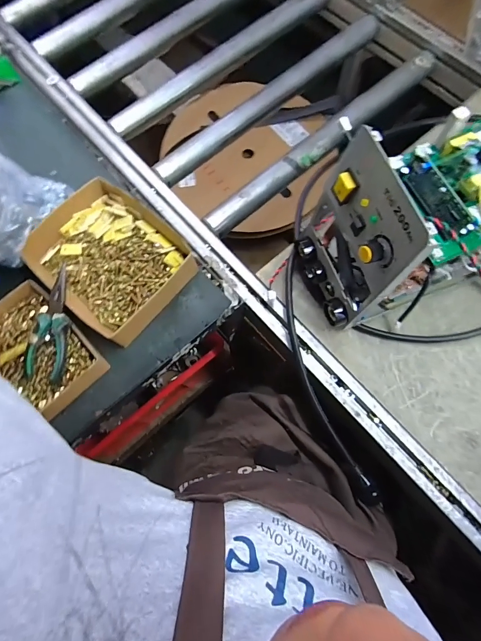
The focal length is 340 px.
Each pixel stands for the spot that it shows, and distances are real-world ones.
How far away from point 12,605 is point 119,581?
0.053m

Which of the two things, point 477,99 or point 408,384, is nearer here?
point 408,384

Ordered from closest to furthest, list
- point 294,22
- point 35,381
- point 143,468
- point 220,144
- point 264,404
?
1. point 35,381
2. point 264,404
3. point 220,144
4. point 294,22
5. point 143,468

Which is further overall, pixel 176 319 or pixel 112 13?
pixel 112 13

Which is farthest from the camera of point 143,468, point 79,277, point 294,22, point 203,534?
point 143,468

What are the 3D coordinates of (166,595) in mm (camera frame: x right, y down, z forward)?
(-44, 162, 196)

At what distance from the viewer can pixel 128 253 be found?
505 mm

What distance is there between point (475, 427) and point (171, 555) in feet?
1.437

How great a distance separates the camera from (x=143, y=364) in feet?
1.567

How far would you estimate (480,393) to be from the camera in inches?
18.49

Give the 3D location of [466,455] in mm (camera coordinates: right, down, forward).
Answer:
(305, 183, 460)

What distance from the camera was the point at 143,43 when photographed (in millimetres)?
738

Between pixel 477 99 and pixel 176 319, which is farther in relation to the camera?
pixel 477 99

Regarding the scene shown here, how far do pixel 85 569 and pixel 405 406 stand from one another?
0.432 metres

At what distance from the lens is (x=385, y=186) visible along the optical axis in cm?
31.1

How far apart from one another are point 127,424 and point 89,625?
24.33 inches

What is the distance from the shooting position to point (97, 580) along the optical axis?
0.589 ft

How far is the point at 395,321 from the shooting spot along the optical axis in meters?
0.506

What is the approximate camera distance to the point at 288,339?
0.508 metres

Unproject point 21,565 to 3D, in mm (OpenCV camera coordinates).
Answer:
(-112, 126, 168)

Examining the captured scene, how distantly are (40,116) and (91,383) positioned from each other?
0.527 m

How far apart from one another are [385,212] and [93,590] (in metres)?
0.355

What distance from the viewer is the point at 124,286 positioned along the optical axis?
49.7cm
